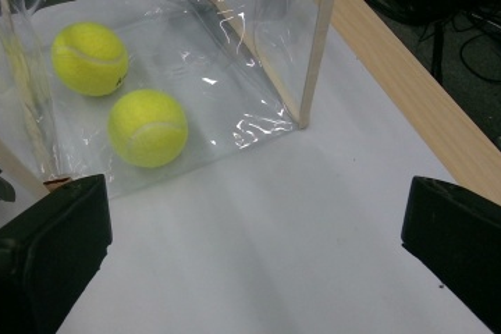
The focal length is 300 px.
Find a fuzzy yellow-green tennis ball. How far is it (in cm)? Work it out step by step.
Position in the image: (88, 50)
Endpoints: (89, 22), (89, 95)
Size in pixels = 95 - 22 = 73 px
Actual size ~ 6.4 cm
Distance = focal length * actual size / size in pixels = 300 * 6.4 / 73 = 26.3 cm
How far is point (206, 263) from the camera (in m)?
0.250
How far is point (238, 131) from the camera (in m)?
0.306
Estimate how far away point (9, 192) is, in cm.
19.5
